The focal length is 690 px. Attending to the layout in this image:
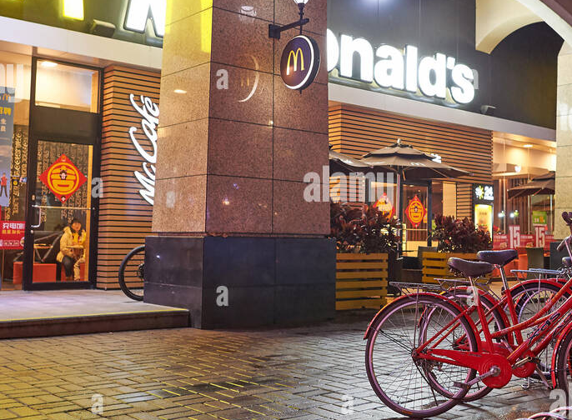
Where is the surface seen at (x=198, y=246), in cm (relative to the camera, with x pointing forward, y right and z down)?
(815, -102, 43)

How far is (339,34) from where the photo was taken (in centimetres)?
1573

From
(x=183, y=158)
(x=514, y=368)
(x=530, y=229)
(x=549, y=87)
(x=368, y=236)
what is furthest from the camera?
(x=530, y=229)

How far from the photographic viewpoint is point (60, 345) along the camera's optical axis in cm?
689

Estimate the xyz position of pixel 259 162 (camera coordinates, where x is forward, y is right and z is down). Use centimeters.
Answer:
(853, -31, -58)

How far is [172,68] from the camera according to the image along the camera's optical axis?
8946 millimetres

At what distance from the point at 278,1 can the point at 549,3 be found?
6.66 metres

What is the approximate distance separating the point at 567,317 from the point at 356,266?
21.1 ft

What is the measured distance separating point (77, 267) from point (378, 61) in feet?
28.3

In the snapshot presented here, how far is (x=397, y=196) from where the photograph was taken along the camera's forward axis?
49.1ft

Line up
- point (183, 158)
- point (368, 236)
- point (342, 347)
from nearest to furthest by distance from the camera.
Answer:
point (342, 347) < point (183, 158) < point (368, 236)

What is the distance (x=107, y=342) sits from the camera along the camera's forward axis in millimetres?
7086

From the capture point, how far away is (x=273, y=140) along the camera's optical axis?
8.69 meters

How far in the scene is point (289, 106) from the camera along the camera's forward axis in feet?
29.0

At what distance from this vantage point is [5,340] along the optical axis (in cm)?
712

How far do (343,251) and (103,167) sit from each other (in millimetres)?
4528

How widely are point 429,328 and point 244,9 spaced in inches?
214

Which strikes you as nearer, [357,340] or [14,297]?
[357,340]

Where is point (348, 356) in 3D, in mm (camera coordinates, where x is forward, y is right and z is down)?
(6497, 597, 1401)

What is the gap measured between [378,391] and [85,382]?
2.21 m

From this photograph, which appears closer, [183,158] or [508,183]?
[183,158]

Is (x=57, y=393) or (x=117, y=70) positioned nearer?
(x=57, y=393)

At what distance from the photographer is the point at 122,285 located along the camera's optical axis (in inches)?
391
